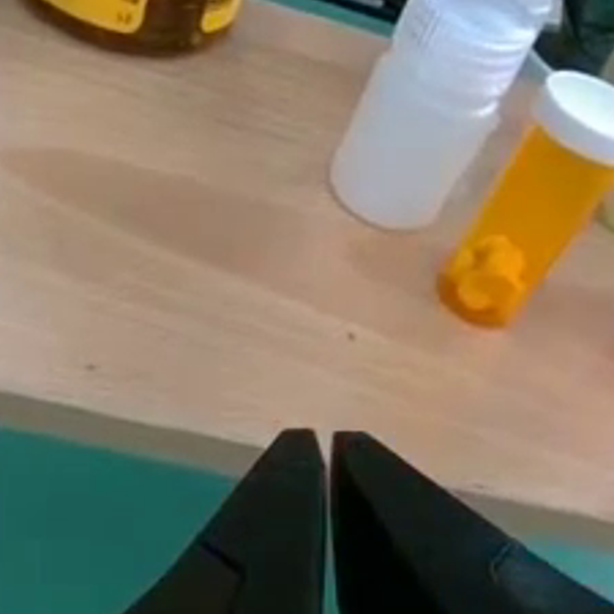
If a crop box centered on the orange bottle at (588, 137) were slid until it was centered on the small white bottle at (424, 118), would it slide left or right?
a) right
b) left
Answer:
b
From the camera's viewpoint, on which side of the orange bottle at (588, 137) is the small white bottle at (424, 118) located: right or left?
a) left
b) right
Answer:
a
